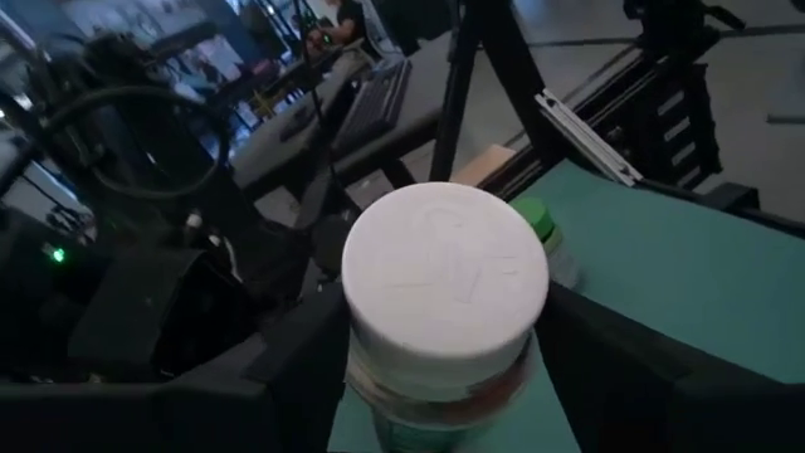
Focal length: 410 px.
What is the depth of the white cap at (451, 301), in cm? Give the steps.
True span ≈ 5.0 cm
Opposite edges: (421, 184), (473, 384)
Apparent span = √((473 − 421)² + (384 − 184)²) = 207 px
Depth = focal length × true span / apparent span = 410 × 5.0 / 207 = 9.9 cm
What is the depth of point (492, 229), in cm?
10.0
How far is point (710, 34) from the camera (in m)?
0.533
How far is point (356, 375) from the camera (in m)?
0.107
